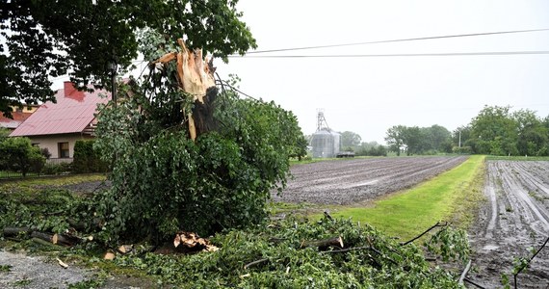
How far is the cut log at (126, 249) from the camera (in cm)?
465.6
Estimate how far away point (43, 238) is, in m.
5.098
